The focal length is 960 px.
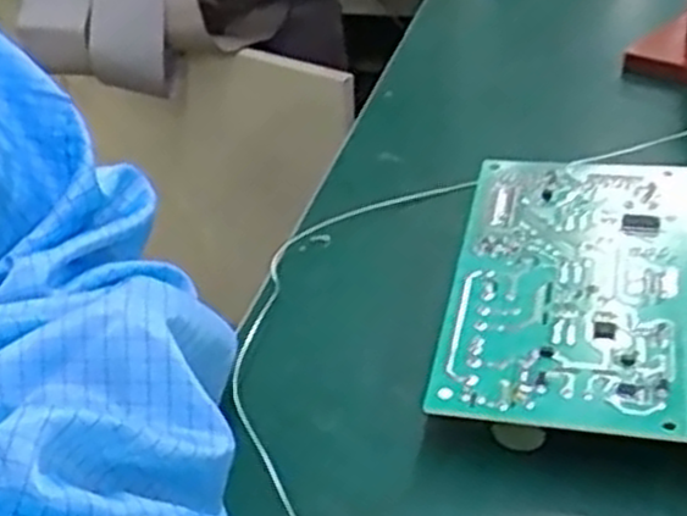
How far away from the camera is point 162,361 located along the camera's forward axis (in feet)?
0.78

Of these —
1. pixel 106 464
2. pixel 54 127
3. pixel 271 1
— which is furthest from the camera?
pixel 271 1

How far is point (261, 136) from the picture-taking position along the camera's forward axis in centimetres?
109.7

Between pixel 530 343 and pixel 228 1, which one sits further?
pixel 228 1

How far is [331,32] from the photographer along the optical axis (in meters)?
1.06

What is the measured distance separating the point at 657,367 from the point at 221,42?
0.86m

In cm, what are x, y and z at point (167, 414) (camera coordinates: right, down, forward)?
(-4.4, 3.9, 23.5)

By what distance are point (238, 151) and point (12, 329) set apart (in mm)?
904

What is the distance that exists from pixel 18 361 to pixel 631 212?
23.4 centimetres

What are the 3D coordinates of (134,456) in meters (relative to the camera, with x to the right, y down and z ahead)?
(-0.048, 0.046, 0.215)

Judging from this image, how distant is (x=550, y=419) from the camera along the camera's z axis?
0.29 metres

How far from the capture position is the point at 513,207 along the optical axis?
0.38m

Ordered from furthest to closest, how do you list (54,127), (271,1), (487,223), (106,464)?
1. (271,1)
2. (487,223)
3. (54,127)
4. (106,464)

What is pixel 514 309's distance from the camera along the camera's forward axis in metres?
0.33

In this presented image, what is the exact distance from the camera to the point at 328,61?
1056 millimetres

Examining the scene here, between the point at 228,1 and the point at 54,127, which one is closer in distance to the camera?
the point at 54,127

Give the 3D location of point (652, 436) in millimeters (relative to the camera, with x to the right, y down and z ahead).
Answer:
(89, 52, 283)

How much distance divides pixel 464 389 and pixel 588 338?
46 millimetres

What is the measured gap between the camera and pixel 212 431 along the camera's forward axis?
0.24 meters

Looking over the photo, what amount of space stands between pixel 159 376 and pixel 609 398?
0.14m

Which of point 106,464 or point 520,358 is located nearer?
point 106,464

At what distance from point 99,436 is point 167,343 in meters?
0.04

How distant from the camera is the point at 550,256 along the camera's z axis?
35.1 centimetres
